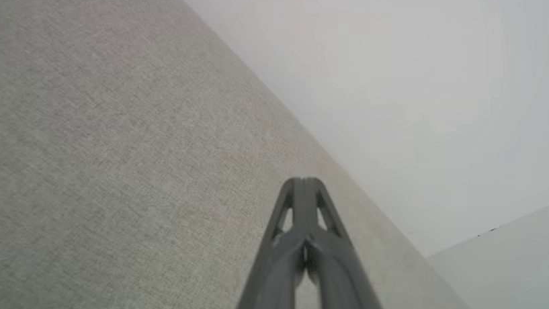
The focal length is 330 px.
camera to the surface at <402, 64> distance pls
56.3 cm

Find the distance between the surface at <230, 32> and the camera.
57.8 cm

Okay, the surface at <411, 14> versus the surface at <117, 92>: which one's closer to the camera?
the surface at <117, 92>

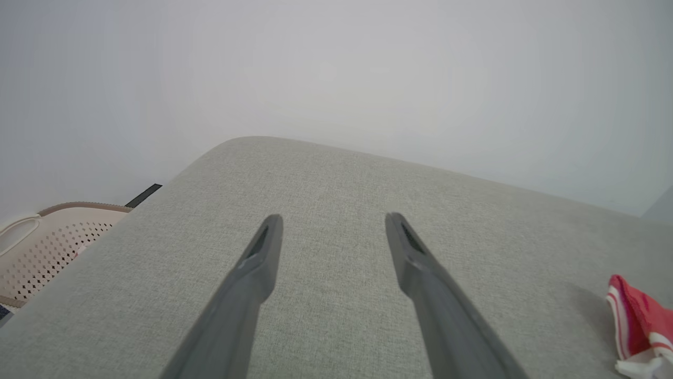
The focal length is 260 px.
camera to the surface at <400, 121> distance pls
58.7 cm

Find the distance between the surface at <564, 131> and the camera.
54.6 cm

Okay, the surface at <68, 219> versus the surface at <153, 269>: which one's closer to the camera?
the surface at <153, 269>

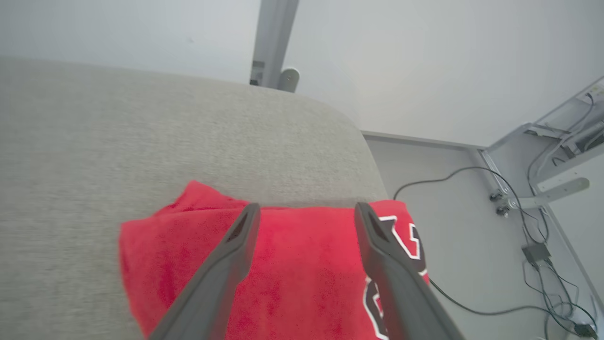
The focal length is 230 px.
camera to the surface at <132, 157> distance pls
21.7 cm

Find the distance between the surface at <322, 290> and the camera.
16.1 cm

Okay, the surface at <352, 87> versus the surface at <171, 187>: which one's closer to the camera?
the surface at <171, 187>

